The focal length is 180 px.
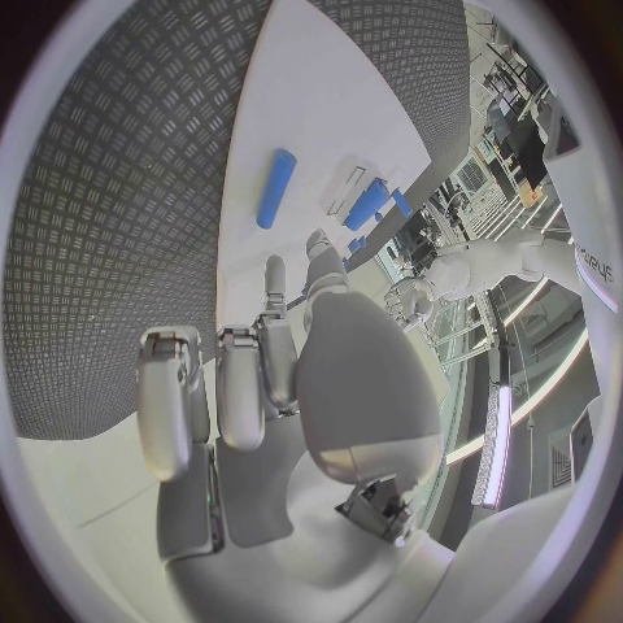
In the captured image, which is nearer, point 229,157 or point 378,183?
point 229,157

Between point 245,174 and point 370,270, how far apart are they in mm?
1399

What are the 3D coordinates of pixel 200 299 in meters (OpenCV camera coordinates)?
(-0.119, -0.011, 0.179)

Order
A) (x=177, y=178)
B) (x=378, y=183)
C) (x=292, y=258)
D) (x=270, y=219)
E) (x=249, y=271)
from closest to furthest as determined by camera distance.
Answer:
1. (x=177, y=178)
2. (x=270, y=219)
3. (x=378, y=183)
4. (x=249, y=271)
5. (x=292, y=258)

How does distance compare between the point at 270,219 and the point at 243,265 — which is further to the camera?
the point at 243,265

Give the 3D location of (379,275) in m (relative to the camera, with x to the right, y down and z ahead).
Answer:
(0.623, -0.233, 1.368)

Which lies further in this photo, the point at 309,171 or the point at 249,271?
the point at 249,271

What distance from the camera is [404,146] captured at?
170 mm

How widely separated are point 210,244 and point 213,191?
4.4 cm

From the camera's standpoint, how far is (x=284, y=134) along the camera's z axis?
91mm

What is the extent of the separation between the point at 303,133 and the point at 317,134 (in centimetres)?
1.3

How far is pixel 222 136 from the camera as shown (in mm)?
72

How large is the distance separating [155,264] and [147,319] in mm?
66

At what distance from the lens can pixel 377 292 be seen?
1319 millimetres

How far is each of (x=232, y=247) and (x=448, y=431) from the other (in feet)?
8.071

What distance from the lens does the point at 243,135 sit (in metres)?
0.077

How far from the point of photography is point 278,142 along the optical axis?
9.3cm

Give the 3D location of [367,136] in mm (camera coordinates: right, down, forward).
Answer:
(60, -133, 129)

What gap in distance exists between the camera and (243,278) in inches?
7.97

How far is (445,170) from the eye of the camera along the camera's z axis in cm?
37.6

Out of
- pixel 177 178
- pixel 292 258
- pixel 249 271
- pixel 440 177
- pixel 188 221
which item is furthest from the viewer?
pixel 440 177

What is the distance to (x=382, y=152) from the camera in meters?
0.160

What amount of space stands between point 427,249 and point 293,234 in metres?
1.937
